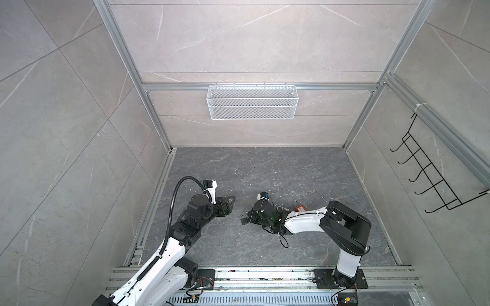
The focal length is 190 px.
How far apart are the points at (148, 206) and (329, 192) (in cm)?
99.4
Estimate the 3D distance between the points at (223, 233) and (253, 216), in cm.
17.7
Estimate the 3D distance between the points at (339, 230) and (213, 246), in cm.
56.6
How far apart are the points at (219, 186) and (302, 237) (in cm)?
49.7
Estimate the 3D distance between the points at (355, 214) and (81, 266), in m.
0.894
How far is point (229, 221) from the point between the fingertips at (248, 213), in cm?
10.1
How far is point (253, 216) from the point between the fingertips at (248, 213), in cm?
10.6
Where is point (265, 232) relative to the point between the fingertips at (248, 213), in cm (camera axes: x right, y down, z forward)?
7.8, 8.1, -3.9
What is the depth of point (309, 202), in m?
0.975
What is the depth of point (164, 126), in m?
1.142
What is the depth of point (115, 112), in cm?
77.9
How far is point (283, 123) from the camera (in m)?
1.125
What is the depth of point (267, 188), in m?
1.028
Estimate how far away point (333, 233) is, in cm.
48.3
